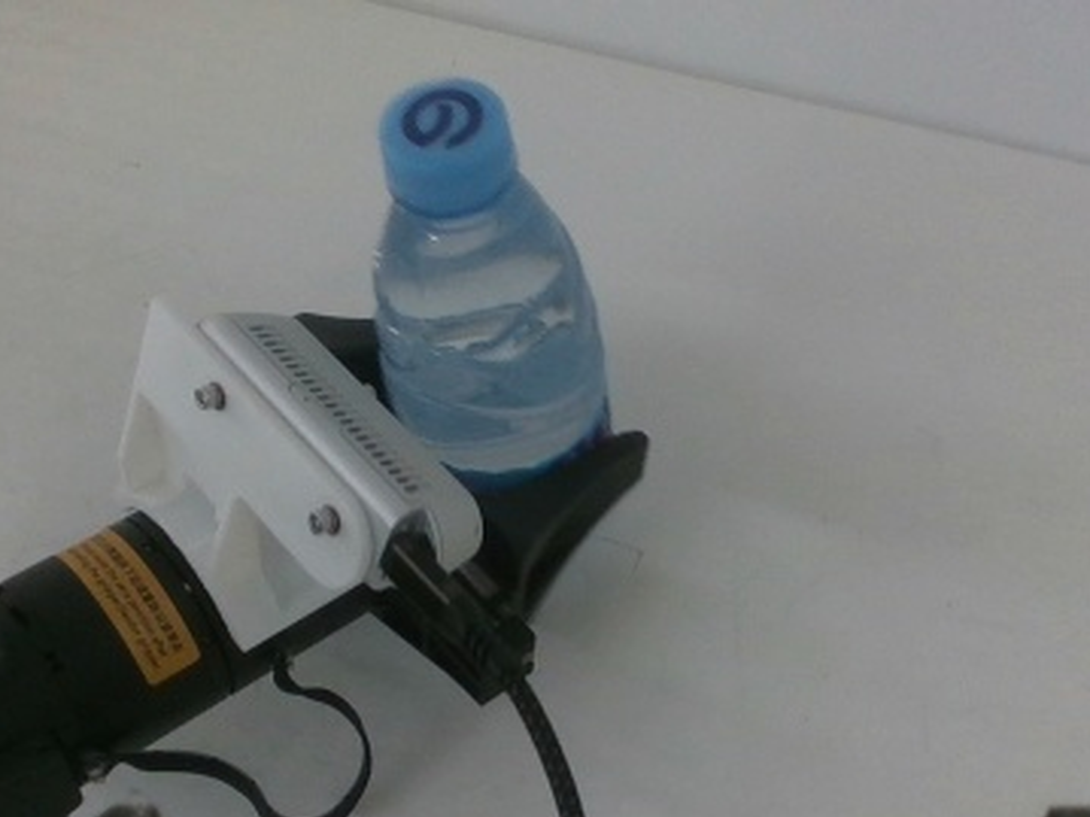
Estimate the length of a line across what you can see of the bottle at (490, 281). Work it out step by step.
True span ≈ 5.1 cm
Edge pixels: (378, 304), (577, 264)
Span in the image = √((577 - 378)² + (304 - 264)²) = 203 px
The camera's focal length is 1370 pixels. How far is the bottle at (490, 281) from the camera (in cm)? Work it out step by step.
Depth = focal length · true span / span in the image = 1370 · 5.1 / 203 = 34.4 cm
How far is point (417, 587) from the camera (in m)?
0.322
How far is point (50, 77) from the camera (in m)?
0.595
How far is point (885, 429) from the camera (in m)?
0.464
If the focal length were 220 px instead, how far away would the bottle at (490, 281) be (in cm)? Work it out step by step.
Depth = focal length · true span / span in the image = 220 · 5.1 / 203 = 5.5 cm
